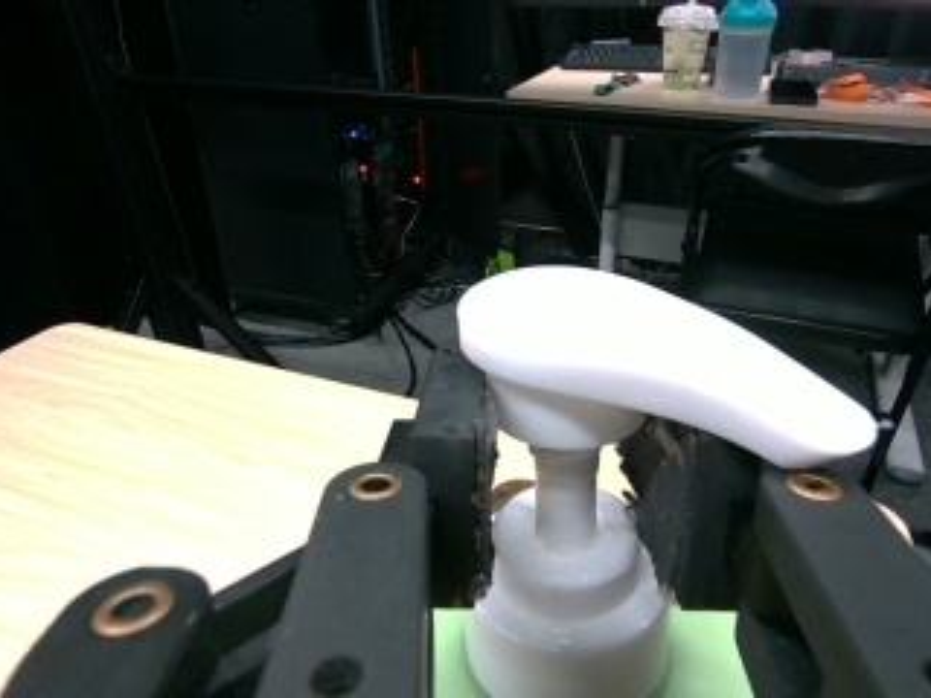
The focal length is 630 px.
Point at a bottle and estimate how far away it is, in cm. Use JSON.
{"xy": [734, 50], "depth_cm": 105.6}
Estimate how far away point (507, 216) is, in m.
2.229
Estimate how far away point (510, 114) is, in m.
1.038
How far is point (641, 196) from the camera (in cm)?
176.1
